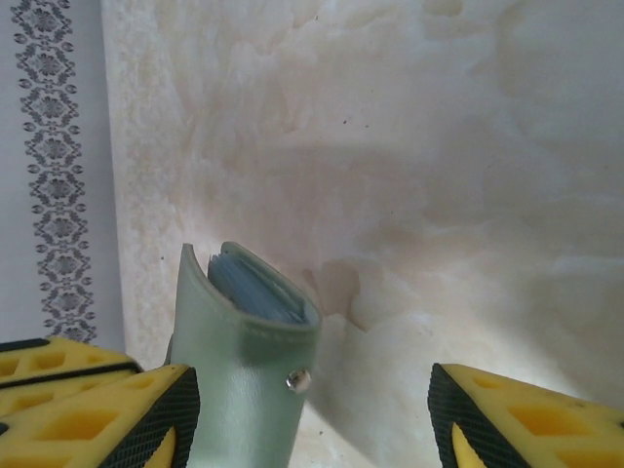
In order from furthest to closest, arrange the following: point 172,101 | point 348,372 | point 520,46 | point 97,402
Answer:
point 172,101 > point 348,372 > point 520,46 > point 97,402

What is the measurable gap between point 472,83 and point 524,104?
1.6 centimetres

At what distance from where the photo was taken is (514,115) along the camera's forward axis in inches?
3.81

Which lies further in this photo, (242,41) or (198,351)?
(242,41)

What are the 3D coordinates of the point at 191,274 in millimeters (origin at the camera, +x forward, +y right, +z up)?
(121, -38, -11)

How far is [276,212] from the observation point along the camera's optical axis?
0.196 metres

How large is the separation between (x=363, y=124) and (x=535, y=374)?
0.316 feet

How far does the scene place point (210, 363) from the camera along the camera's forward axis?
0.357ft

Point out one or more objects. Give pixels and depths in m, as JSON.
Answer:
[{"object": "holder", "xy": [249, 391], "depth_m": 0.105}]

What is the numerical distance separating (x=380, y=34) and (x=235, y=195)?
133 mm

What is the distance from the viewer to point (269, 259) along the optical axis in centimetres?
20.6

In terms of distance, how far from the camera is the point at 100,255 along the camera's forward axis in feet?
2.015

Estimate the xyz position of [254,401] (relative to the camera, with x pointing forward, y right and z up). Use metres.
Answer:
(0.105, -0.016, -0.045)

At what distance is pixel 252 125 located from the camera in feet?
0.686

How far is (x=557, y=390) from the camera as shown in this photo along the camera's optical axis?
0.309 ft

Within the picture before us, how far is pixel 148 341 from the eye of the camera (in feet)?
1.555

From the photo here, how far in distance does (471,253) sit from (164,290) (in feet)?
1.125

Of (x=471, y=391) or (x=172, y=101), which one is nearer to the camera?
(x=471, y=391)
